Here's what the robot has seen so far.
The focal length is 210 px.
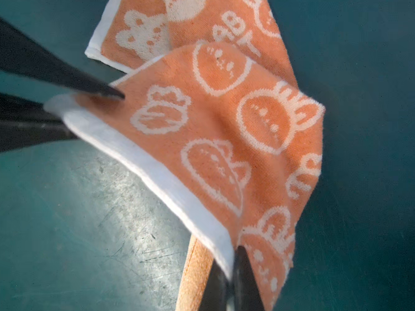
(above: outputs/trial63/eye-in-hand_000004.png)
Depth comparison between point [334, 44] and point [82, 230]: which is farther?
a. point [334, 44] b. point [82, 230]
b. point [82, 230]
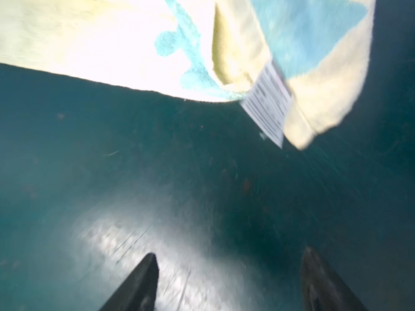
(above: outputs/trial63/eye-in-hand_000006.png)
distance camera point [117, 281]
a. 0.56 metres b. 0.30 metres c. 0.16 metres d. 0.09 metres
c. 0.16 metres
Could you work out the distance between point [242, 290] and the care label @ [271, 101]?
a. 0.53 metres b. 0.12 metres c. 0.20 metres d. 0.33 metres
b. 0.12 metres
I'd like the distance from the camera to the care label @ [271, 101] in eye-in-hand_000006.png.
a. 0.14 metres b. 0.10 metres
a. 0.14 metres
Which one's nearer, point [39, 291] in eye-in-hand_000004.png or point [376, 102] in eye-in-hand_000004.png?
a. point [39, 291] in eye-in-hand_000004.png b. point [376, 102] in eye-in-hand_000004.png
b. point [376, 102] in eye-in-hand_000004.png
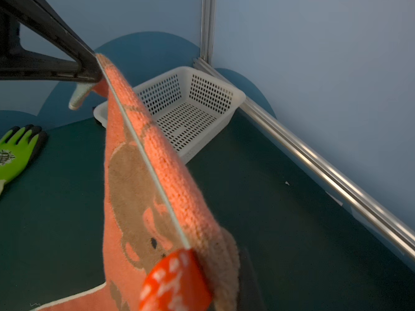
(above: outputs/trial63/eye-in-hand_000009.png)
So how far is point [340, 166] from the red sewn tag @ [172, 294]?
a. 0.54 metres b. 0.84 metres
a. 0.54 metres
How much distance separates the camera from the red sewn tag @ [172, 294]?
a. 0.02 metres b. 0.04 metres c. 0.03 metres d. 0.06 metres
d. 0.06 metres
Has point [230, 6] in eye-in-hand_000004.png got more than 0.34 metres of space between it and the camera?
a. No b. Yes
a. No
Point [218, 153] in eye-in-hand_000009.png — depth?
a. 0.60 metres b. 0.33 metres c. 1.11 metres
a. 0.60 metres
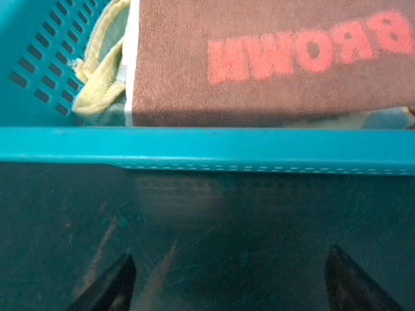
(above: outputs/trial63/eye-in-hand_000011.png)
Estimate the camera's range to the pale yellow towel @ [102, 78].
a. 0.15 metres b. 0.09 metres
a. 0.15 metres
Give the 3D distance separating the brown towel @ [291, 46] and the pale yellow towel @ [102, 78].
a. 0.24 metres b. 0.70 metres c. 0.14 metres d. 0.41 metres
c. 0.14 metres
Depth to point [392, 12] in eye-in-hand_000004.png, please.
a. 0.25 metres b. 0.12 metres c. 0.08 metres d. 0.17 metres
d. 0.17 metres
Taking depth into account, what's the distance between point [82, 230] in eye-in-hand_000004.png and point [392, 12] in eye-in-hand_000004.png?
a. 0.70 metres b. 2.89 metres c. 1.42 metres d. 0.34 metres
d. 0.34 metres
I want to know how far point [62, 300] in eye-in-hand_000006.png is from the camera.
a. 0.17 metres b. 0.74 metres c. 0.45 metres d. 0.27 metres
a. 0.17 metres
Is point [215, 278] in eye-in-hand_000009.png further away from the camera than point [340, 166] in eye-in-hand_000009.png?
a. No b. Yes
a. No
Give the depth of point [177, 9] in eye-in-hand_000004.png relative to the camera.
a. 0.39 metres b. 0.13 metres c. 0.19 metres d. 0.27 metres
c. 0.19 metres
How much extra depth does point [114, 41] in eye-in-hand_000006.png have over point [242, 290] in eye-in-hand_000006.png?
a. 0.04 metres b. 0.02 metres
a. 0.04 metres
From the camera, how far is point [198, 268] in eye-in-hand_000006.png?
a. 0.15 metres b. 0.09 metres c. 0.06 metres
a. 0.15 metres
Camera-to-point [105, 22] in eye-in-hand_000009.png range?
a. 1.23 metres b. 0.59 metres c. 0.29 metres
b. 0.59 metres
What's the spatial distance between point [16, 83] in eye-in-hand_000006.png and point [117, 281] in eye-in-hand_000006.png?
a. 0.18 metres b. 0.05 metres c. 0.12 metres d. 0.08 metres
a. 0.18 metres
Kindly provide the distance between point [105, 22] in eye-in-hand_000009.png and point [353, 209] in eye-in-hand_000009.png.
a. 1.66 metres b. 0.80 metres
b. 0.80 metres
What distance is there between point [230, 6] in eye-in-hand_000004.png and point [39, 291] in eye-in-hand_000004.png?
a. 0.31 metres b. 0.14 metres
a. 0.31 metres
